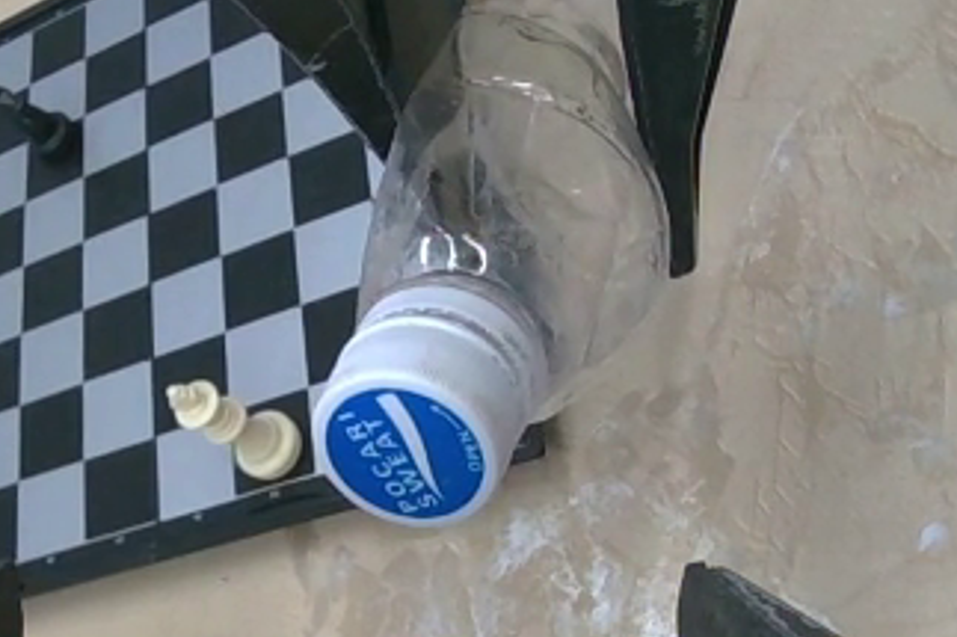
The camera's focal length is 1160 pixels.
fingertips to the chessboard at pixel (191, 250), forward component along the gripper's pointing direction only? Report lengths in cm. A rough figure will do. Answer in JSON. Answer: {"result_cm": 29}
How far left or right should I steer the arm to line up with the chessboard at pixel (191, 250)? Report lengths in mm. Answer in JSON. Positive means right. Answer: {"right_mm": -82}
